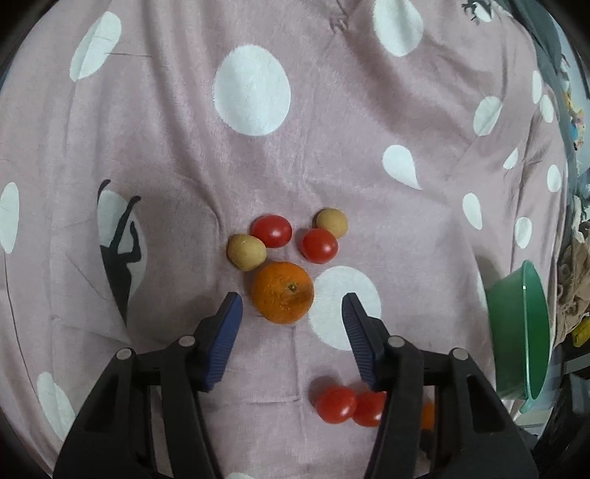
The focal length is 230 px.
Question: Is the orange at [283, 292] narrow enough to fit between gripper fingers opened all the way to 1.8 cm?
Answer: no

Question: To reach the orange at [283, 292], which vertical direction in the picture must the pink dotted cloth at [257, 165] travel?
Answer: down

